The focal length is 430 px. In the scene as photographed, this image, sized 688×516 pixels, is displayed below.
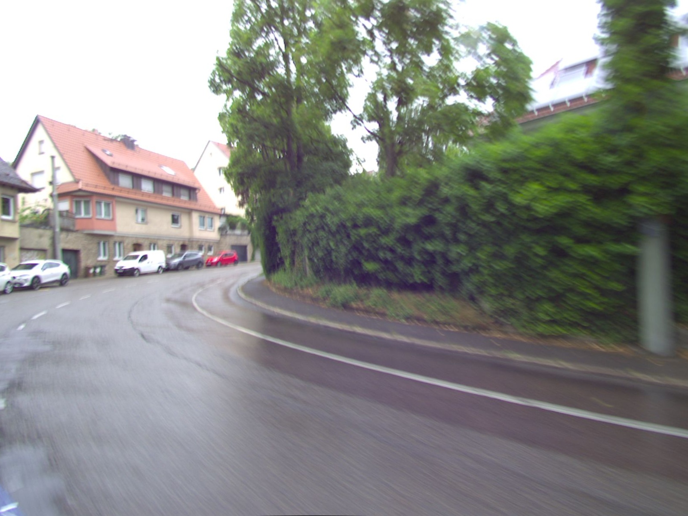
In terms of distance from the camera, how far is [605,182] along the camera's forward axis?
7380 millimetres

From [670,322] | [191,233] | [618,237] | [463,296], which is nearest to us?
[670,322]

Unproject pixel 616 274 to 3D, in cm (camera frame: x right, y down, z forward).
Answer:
(452, 27, 749)

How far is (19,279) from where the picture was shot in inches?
810

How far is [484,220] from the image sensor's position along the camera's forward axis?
8.92 metres

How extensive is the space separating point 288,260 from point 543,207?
1091cm

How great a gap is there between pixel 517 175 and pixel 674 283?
293cm

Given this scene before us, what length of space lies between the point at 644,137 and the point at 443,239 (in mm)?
4202

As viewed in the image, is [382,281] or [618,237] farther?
[382,281]

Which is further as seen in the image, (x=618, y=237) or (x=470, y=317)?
(x=470, y=317)

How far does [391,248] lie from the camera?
11.6m

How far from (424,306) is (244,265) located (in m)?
38.2

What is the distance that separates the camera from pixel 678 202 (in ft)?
22.4

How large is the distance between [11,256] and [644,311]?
30.1 m

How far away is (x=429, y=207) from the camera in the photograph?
10353 millimetres

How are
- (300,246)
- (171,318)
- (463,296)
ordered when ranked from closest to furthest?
(463,296), (171,318), (300,246)

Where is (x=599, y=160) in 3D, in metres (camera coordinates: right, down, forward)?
(4.18, -1.56, 7.37)

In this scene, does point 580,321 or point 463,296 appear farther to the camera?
point 463,296

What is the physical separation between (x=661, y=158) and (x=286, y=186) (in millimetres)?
11678

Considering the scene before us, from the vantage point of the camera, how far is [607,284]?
297 inches

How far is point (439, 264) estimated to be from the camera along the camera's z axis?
10374 millimetres

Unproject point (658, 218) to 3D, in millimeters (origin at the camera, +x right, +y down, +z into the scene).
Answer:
(4784, -591, 6897)

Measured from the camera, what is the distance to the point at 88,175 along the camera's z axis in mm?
33121
